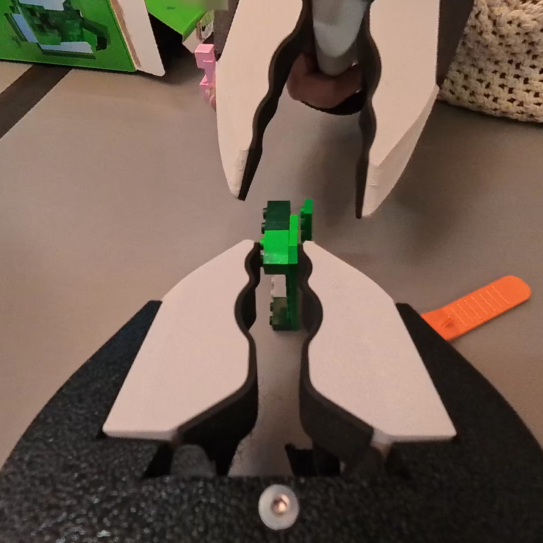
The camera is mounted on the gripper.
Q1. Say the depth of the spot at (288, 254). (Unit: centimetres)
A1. About 12.9 centimetres from the camera.

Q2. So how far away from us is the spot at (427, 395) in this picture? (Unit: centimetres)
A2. 7.0 centimetres.

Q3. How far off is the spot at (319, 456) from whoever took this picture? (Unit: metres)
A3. Around 0.148 metres.

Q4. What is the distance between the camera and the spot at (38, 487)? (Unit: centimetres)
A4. Somewhere near 5.6 centimetres.

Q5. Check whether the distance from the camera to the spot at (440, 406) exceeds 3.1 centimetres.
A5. yes

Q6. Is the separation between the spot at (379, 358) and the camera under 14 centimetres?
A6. yes

